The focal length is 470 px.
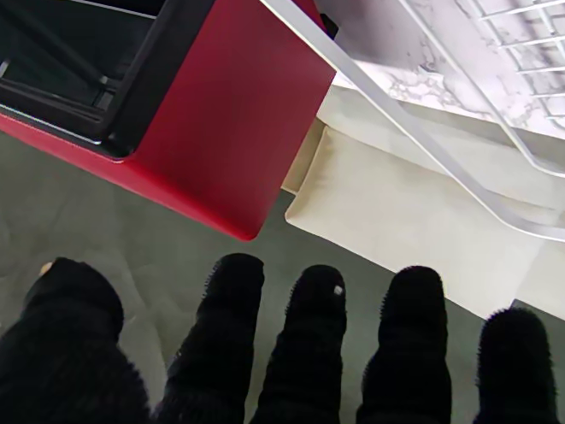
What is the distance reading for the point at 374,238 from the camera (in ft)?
2.004

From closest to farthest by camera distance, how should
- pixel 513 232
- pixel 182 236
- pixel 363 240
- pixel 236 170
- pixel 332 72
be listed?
pixel 236 170 < pixel 332 72 < pixel 513 232 < pixel 363 240 < pixel 182 236

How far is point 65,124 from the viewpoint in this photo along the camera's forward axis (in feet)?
0.820

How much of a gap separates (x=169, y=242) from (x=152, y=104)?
47.8 centimetres

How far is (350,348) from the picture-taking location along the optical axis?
599 mm

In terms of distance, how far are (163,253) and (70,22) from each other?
35.0 centimetres

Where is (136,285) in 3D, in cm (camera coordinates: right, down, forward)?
(-22.1, 11.2, 70.0)

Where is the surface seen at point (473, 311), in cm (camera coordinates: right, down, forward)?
(22.5, 11.8, 55.0)

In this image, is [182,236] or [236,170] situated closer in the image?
[236,170]

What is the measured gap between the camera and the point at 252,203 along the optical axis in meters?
0.367

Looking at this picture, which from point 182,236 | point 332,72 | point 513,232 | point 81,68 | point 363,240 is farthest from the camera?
point 182,236

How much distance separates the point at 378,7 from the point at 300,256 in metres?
0.367

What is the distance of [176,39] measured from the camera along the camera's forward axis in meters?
0.252

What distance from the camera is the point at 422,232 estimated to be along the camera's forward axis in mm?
591

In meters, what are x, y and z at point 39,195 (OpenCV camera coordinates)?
(-0.404, -0.027, 0.772)

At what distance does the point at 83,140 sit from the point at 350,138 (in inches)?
18.20

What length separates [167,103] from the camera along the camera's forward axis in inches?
10.07

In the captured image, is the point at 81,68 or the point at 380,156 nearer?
the point at 81,68

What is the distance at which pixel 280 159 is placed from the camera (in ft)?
1.248

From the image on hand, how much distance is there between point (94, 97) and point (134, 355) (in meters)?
0.370

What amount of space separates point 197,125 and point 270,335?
0.417 metres

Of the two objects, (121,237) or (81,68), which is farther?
(121,237)

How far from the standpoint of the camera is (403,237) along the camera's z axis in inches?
23.54
